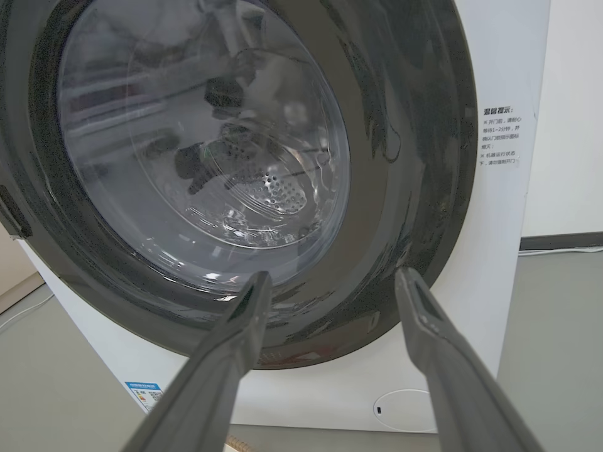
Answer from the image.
farther from camera (the spot at pixel column 77, row 209 vs the spot at pixel column 67, row 20) ... spot at pixel column 77, row 209
camera range gap the spot at pixel column 27, row 150 over the spot at pixel column 438, row 93 (metres) ... 0.138
nearer to lens (the spot at pixel column 125, row 272 / the spot at pixel column 87, row 34) ... spot at pixel column 87, row 34
the spot at pixel column 19, row 366 depth from viewpoint (metres) ... 0.718
point-to-point distance the spot at pixel column 77, row 209–the spot at pixel column 125, row 272 (metres) ... 0.086
